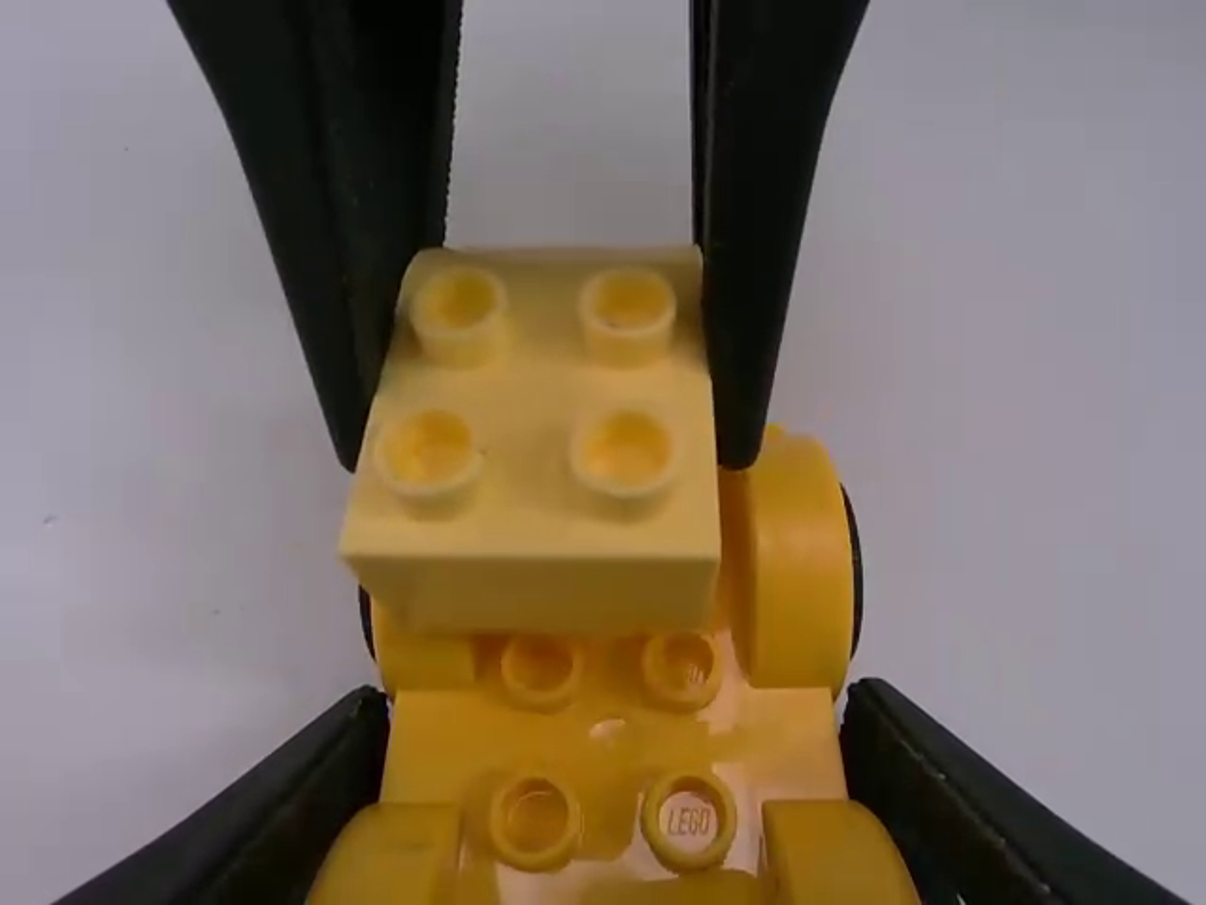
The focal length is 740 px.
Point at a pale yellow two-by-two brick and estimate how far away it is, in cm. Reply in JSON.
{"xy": [536, 536], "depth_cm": 6.2}
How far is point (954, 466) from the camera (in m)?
0.127
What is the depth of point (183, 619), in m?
0.112
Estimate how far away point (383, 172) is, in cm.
7.0
